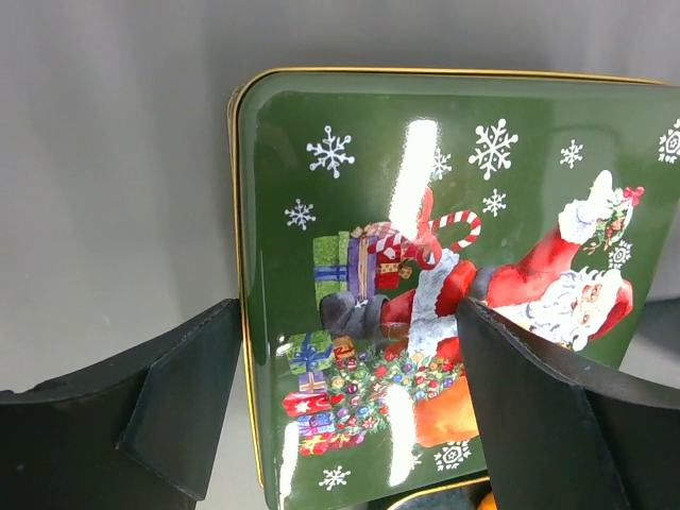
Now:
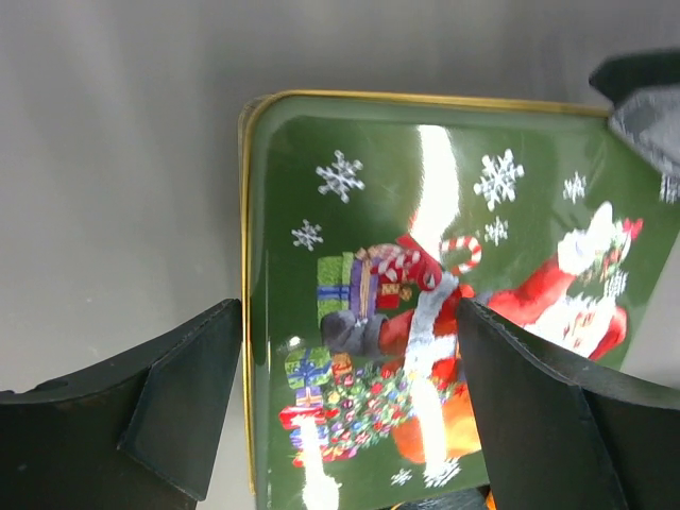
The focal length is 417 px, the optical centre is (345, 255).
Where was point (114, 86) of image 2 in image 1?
[168, 49]
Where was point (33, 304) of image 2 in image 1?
[57, 262]
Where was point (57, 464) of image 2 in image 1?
on the gripper
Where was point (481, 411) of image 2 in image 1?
on the gripper
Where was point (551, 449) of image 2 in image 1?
on the gripper
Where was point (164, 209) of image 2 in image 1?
[200, 178]
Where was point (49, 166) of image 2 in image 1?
[94, 121]
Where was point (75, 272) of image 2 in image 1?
[104, 233]
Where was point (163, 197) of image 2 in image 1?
[201, 165]
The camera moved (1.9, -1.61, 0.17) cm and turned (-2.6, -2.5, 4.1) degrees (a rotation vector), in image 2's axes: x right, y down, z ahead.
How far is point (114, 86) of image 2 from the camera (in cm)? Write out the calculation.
Match in image 1: (168, 49)
Lens distortion: small
With the camera's turn undone = (168, 49) rotated by (2.6, 2.5, -4.1) degrees = (170, 42)
Disparity in x = 170 - 114 = 56 px
Pixels from centre = 170 - 345 = -175 px
Depth = (focal length * move right - pixels from centre * move ahead) / disparity = (417 * 1.9 - (-175) * 0.17) / 56 = (792.3 - (-29.75)) / 56 = 822.05 / 56 = 14.7 cm
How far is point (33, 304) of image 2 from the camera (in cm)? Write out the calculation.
Match in image 1: (57, 262)
Lens distortion: small
With the camera's turn undone = (57, 262) rotated by (2.6, 2.5, -4.1) degrees = (84, 262)
Disparity in x = 84 - 33 = 51 px
Pixels from centre = 84 - 345 = -261 px
Depth = (focal length * move right - pixels from centre * move ahead) / disparity = (417 * 1.9 - (-261) * 0.17) / 51 = (792.3 - (-44.37)) / 51 = 836.67 / 51 = 16.4 cm
